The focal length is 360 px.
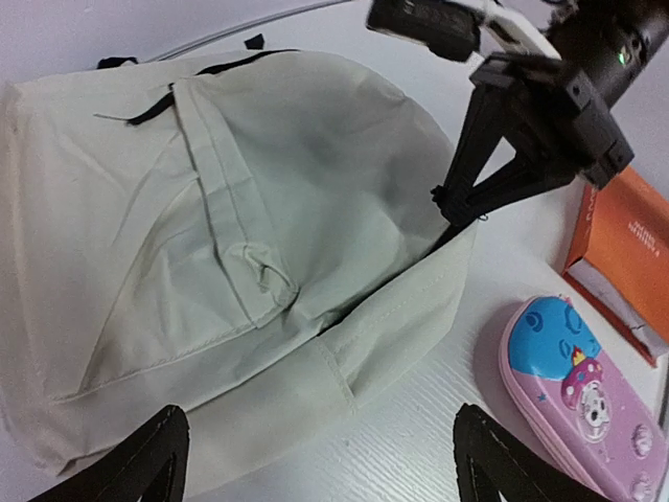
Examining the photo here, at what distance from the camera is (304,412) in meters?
0.180

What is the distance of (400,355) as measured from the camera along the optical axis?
206 mm

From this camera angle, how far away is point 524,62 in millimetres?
142

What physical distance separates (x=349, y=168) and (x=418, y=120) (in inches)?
2.87

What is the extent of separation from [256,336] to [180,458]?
0.125 meters

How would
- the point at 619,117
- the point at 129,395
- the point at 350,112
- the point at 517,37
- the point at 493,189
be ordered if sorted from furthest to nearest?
the point at 619,117
the point at 350,112
the point at 493,189
the point at 129,395
the point at 517,37

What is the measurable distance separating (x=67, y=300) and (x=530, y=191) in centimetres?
28.0

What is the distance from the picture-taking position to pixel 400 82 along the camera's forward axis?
41.9 centimetres

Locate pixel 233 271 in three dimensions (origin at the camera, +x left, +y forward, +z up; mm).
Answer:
(56, 212, -16)

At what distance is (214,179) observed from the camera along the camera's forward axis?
25.5 cm

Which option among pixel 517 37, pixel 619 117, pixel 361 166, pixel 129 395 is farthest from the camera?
pixel 619 117

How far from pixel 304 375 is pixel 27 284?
18.1cm

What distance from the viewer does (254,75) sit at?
0.323 metres

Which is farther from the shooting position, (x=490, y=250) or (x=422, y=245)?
(x=490, y=250)

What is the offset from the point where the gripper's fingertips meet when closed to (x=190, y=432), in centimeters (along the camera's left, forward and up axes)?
(7.5, 7.4, -5.2)

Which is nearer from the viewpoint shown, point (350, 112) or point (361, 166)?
point (361, 166)

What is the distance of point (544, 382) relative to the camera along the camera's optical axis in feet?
0.636

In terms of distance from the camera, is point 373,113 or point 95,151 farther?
point 373,113

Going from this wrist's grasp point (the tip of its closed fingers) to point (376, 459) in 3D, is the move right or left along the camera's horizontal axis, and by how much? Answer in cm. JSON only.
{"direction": "right", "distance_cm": 3.2}

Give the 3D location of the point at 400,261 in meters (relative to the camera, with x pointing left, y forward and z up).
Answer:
(-0.047, 0.220, -0.011)

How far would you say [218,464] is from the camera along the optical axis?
0.165 m

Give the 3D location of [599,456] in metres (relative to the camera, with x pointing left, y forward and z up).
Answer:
(-0.195, 0.169, -0.151)

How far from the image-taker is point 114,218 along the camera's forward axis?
21.2 cm

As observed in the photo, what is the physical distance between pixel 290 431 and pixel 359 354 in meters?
0.059

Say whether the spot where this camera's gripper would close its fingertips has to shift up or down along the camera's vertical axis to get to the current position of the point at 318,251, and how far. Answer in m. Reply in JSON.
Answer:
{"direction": "up", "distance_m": 0.047}

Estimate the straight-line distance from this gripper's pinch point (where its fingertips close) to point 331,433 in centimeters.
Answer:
12.7

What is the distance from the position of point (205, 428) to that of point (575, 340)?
0.255 metres
